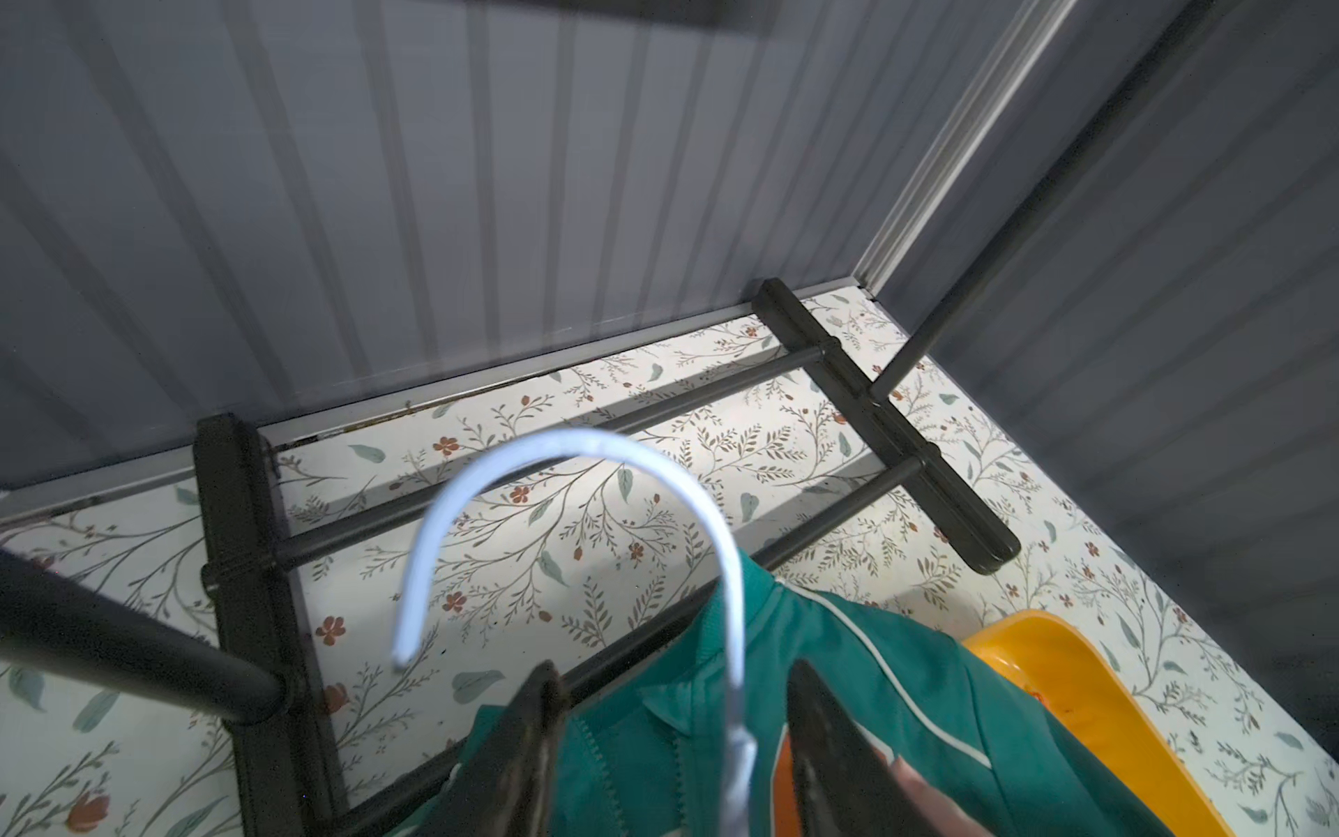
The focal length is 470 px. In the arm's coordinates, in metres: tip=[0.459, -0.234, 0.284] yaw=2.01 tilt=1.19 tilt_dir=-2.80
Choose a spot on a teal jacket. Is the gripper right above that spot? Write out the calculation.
Teal jacket: at (941, 713)
Going straight down, the gripper lands at: (588, 770)
Offset right in the image ~ 0.167 m
Offset up in the image ~ 0.022 m
Image right, in the arm's axes = (cos(yaw), sin(yaw)) = (cos(2.01), sin(2.01)) = (-0.425, 0.905)
Image up, in the arm's axes = (-sin(yaw), cos(yaw)) = (-0.905, -0.425)
Move = offset right * image right + offset up * image up = 0.167 * (-0.425, 0.905) + 0.022 * (-0.905, -0.425) = (-0.091, 0.142) m
New position = tip + move = (0.459, -0.234) + (-0.091, 0.142) = (0.368, -0.092) m
Length of the move = sqrt((-0.091)**2 + 0.142**2) = 0.169 m
Lined up (within 0.02 m)? 0.169 >= 0.02, so no
